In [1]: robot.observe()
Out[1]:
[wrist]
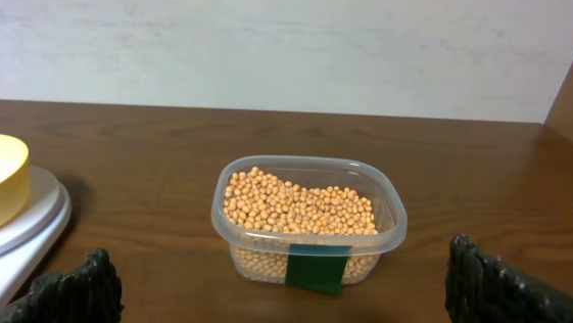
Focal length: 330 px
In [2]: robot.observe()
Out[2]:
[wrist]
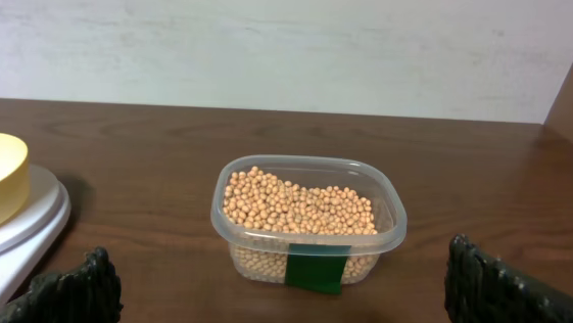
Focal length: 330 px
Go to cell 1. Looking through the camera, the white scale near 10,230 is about 27.0 centimeters away.
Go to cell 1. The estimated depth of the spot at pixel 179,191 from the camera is 39.2 centimeters.
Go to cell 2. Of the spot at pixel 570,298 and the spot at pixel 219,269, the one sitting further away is the spot at pixel 219,269.
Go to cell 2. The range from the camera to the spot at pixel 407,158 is 50.8 centimeters.
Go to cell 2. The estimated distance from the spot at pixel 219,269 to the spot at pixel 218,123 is 30.9 centimeters.
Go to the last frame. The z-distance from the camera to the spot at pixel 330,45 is 56.8 centimeters.
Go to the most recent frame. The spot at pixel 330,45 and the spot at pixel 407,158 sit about 23.0 centimeters from each other.
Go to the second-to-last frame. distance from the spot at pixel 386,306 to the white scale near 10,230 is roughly 32.7 centimeters
